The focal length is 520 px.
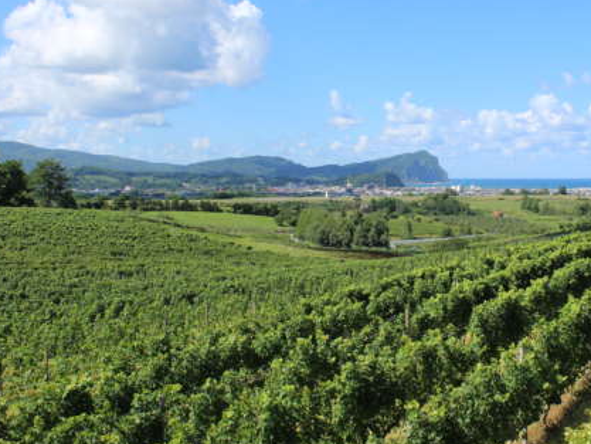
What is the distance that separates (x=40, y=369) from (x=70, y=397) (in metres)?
11.8

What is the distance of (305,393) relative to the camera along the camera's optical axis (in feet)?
41.8

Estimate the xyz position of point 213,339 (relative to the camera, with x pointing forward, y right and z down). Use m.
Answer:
(20.35, -2.97, 4.36)

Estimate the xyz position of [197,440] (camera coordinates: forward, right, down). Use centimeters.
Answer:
(1135, -194, 445)

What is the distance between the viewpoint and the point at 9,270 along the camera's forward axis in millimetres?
45259

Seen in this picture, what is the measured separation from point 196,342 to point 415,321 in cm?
963

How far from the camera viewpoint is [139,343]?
21.5 meters

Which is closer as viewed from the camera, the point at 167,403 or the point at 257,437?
the point at 257,437

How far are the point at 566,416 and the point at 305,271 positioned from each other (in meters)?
35.6

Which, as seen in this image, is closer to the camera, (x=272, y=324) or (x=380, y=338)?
(x=380, y=338)

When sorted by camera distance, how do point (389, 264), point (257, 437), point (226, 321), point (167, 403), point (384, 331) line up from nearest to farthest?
point (257, 437), point (167, 403), point (384, 331), point (226, 321), point (389, 264)

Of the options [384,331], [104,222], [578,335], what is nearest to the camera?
[578,335]

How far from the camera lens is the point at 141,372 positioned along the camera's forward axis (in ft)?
55.6

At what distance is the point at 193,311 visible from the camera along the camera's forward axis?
3456cm

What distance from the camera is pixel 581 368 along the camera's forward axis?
1659 cm

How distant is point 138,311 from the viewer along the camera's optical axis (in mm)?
34628

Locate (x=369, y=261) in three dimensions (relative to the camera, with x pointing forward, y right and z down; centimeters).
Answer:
(5677, 816, 434)

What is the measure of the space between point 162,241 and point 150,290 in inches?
974

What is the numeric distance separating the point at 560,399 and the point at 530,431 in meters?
1.36

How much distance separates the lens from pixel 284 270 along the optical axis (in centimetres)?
5237

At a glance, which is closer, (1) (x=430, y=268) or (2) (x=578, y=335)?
(2) (x=578, y=335)

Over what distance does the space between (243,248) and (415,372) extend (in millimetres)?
55535

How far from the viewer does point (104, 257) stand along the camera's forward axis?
181 ft
